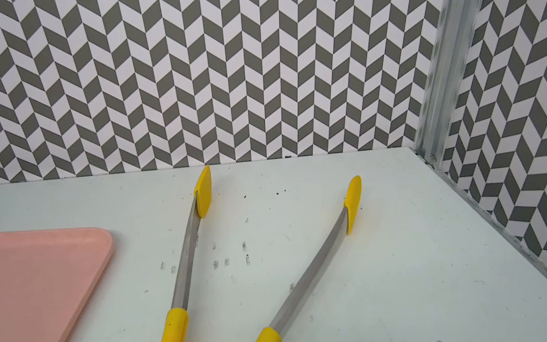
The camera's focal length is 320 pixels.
Prompt: What's the distance from my viewpoint to the surface at x=292, y=292?
Response: roughly 10.3 inches

Prompt: What is the distance between the surface at x=292, y=292 and the surface at x=324, y=287, measured point to point?
Response: roughly 1.3 inches

Prompt: What's the depth to the surface at x=264, y=261?
Response: roughly 11.9 inches

Prompt: Compare the depth of the surface at x=324, y=287 and the surface at x=395, y=176; which is closer to the camera?
Response: the surface at x=324, y=287

Prompt: Determine the distance from the surface at x=2, y=89 to the surface at x=264, y=261.
Response: roughly 16.2 inches

Prompt: Report the depth value at the surface at x=2, y=89.
Response: roughly 15.6 inches

Prompt: how far away is the surface at x=87, y=133 from the surface at x=437, y=62
Response: roughly 19.8 inches

